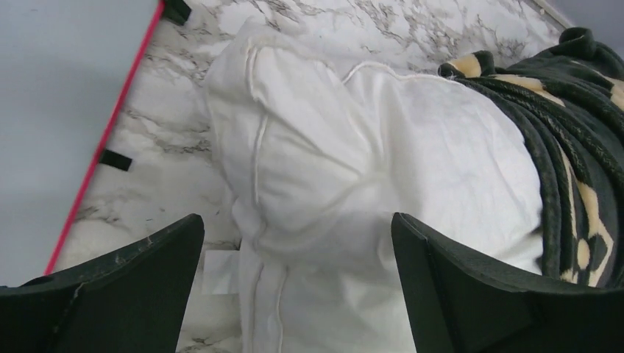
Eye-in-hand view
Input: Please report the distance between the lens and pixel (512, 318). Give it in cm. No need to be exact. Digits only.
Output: 6
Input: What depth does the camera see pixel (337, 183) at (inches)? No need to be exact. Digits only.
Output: 6
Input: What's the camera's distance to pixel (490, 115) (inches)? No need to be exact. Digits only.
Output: 8
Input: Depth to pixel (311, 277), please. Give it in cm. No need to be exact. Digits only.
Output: 16
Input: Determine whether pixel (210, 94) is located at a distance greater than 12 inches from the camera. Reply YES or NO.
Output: NO.
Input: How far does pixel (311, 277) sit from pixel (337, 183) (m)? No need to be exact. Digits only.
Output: 0.05
